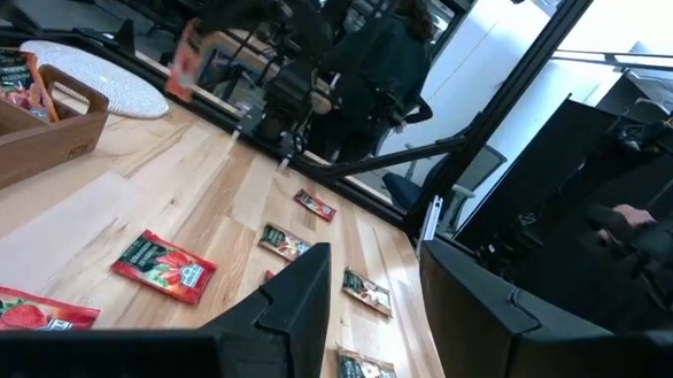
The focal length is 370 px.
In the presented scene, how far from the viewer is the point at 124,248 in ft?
1.08

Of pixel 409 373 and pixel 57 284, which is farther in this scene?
pixel 409 373

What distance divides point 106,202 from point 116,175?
0.06 meters

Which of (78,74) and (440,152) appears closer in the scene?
(78,74)

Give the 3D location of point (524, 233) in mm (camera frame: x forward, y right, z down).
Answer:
(825, 424, 101)

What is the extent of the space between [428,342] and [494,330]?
0.46 metres

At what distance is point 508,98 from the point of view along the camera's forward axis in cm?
71.8

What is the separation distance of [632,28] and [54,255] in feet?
12.81

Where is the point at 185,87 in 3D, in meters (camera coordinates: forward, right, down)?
(0.393, -0.158, -0.106)

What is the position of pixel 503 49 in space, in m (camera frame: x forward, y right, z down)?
(3.520, 1.596, -1.326)

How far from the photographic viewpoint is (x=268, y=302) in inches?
2.71

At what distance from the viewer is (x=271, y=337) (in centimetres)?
5.6

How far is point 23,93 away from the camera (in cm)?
35.4

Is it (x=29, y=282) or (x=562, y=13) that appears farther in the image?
(x=562, y=13)

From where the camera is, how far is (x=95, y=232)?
1.068ft

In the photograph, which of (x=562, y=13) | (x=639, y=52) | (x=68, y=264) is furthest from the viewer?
(x=639, y=52)

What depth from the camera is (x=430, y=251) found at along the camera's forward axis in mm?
97

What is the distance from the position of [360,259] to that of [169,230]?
0.29 meters

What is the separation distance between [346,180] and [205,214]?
1.363ft

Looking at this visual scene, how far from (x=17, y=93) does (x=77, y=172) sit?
0.278ft

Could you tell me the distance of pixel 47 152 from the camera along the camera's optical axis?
1.123 feet

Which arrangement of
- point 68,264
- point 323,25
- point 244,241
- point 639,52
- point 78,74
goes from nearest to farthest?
point 68,264, point 323,25, point 244,241, point 78,74, point 639,52

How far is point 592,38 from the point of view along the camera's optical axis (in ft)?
10.26
